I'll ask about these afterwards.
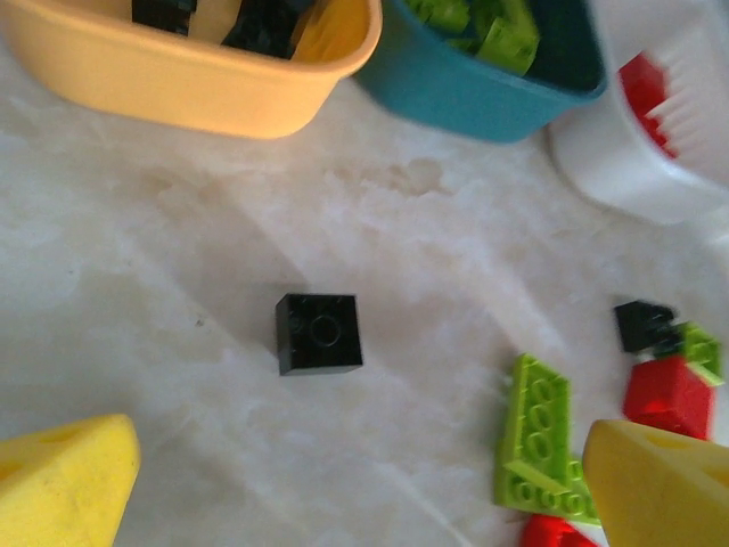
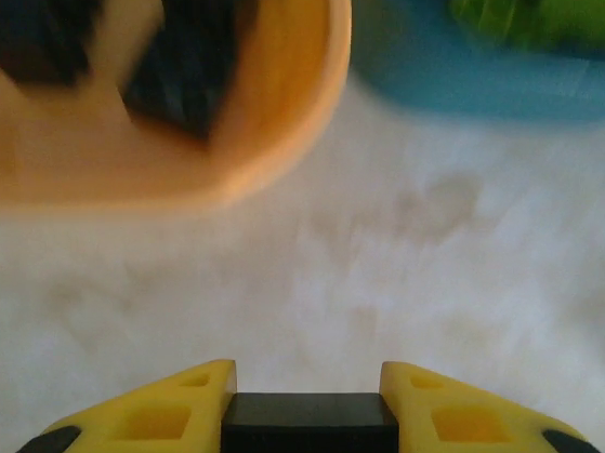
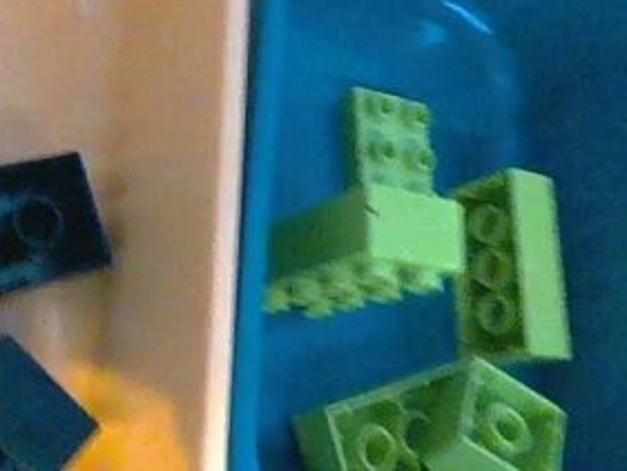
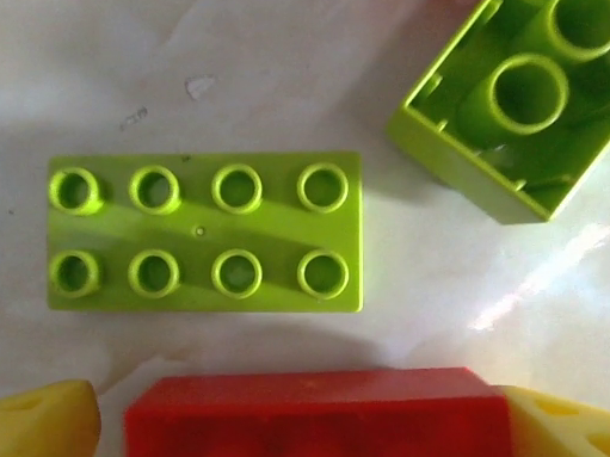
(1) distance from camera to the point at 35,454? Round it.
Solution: About 0.07 m.
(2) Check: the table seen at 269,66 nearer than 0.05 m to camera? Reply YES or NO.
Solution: NO
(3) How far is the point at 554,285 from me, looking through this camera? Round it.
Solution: Close to 0.10 m.
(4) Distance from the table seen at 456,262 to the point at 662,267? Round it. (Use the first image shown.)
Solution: Roughly 0.20 m in a straight line.
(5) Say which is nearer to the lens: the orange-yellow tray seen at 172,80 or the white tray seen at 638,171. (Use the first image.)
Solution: The orange-yellow tray is nearer the lens.
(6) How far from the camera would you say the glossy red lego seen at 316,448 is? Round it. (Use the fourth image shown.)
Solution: 0.08 m.
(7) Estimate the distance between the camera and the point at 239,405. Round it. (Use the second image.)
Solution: Its depth is about 0.08 m.
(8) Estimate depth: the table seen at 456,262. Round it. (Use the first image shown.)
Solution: Looks like 0.26 m.
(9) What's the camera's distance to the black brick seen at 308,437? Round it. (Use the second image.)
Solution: Somewhere near 0.07 m.
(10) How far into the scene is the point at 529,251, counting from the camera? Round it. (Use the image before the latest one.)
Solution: That's 0.31 m.
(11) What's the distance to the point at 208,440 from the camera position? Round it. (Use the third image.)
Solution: 0.18 m, roughly.
